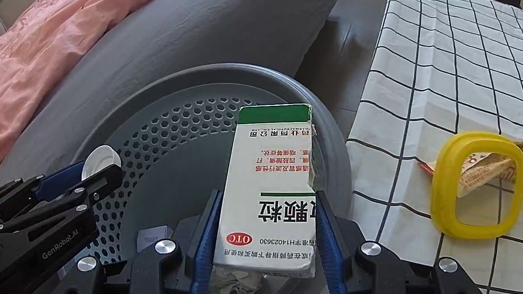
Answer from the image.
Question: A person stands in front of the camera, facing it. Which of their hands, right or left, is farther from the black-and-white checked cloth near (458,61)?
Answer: right

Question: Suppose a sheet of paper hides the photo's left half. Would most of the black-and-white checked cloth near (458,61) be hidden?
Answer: no

